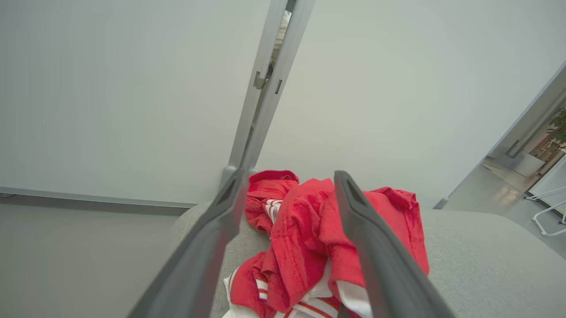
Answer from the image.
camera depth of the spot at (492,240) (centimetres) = 49.3
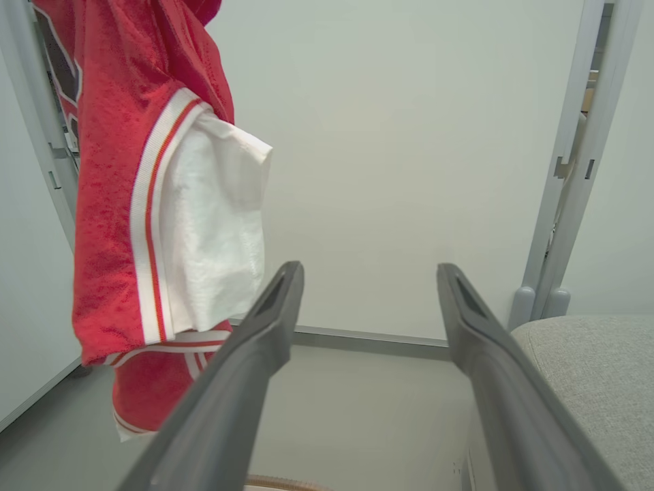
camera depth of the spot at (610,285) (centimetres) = 61.4
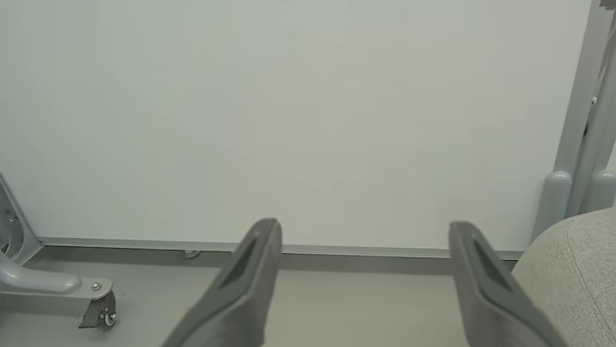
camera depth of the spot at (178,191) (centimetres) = 78.2
